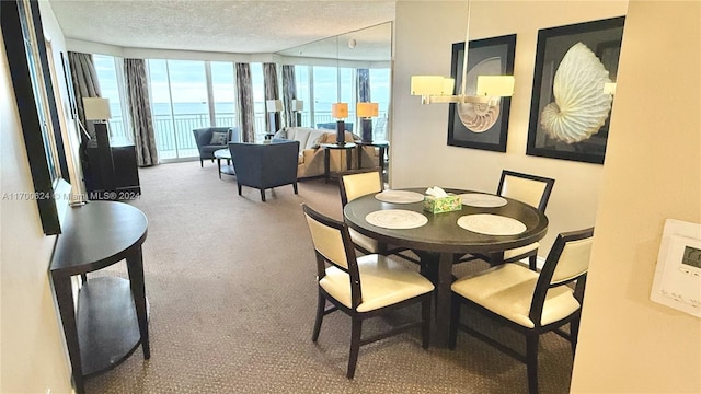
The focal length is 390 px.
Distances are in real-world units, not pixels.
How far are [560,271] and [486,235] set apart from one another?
385mm

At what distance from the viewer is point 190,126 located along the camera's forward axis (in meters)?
9.05

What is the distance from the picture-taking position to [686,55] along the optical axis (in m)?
0.59

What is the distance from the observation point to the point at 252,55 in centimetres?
900

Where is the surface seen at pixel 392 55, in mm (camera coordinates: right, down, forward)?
(535, -1801, 4941)

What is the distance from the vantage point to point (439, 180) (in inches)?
162

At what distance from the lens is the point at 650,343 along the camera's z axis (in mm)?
695

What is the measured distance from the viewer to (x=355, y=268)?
75.9 inches

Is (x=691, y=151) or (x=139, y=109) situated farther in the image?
(x=139, y=109)

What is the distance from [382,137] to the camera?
21.5ft

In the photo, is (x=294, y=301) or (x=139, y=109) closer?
(x=294, y=301)

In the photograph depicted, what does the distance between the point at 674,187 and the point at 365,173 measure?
8.66 feet

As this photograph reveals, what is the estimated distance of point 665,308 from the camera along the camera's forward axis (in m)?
0.66

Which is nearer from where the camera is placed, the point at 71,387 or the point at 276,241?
the point at 71,387

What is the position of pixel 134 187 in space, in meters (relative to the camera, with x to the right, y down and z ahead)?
(-3.23, -0.14, 5.81)

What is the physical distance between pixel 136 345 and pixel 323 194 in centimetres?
400

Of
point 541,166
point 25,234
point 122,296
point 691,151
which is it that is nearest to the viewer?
point 691,151

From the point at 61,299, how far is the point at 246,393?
0.95 m

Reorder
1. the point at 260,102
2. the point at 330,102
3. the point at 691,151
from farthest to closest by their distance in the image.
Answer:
1. the point at 260,102
2. the point at 330,102
3. the point at 691,151

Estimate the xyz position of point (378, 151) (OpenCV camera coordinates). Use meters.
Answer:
(0.48, -0.78, 6.68)

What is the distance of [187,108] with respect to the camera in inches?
348

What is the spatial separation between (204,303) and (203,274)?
1.72ft

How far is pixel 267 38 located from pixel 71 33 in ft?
9.92
